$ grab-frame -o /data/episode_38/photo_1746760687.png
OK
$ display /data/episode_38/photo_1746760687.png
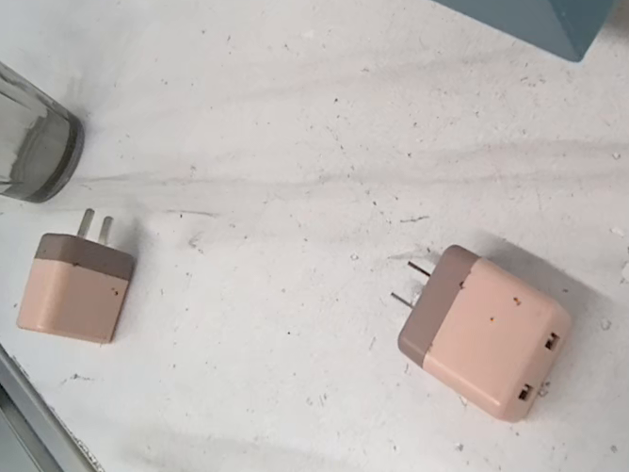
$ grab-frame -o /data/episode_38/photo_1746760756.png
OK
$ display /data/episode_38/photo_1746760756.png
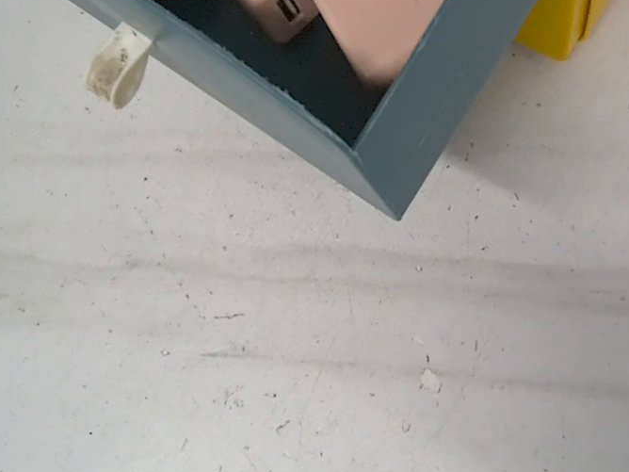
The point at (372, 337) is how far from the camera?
0.260m.

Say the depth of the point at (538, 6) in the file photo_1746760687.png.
0.145m.

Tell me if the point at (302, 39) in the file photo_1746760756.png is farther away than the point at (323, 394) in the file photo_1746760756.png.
No.

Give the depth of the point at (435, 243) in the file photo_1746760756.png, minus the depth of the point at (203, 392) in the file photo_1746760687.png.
-0.041m.

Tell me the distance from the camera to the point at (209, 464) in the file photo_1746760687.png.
0.289m.

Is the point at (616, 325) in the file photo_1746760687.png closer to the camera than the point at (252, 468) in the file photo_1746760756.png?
Yes.

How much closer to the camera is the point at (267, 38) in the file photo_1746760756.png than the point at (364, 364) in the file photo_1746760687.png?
0.039m.

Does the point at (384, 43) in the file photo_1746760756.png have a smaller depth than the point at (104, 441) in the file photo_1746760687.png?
Yes.

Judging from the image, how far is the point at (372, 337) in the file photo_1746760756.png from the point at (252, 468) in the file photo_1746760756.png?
0.066m.

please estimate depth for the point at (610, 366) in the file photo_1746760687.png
0.201m.

